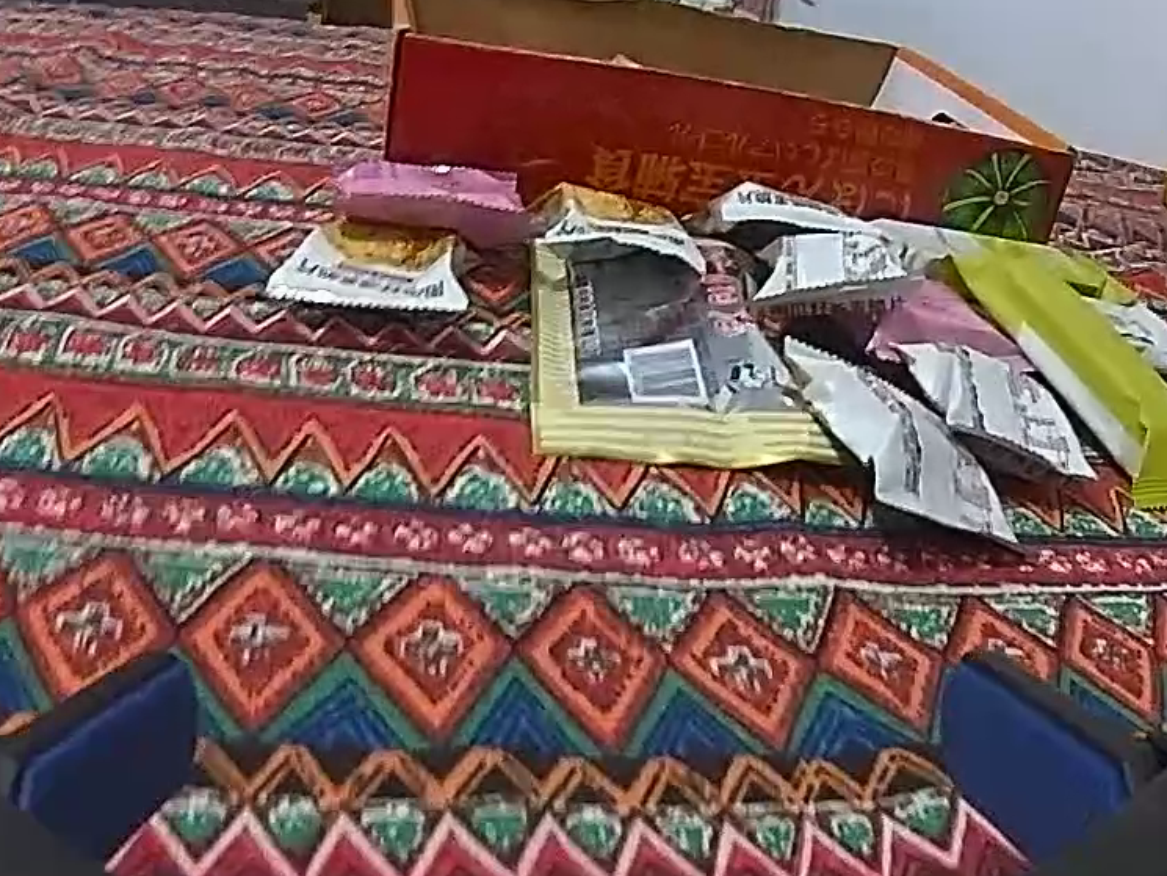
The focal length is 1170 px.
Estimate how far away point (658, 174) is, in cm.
49.9
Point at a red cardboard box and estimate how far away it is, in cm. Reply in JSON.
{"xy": [672, 105], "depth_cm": 48.3}
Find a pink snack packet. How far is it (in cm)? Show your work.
Location: (472, 204)
Endpoints: (335, 176), (534, 221)
Size in the image = √((534 - 335)² + (221 - 176)²) = 204 px
True size ≈ 7.5 cm
Distance = focal length × true size / size in the image = 1170 × 7.5 / 204 = 43.0 cm
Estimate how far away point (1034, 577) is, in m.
0.308
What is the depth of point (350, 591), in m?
0.253
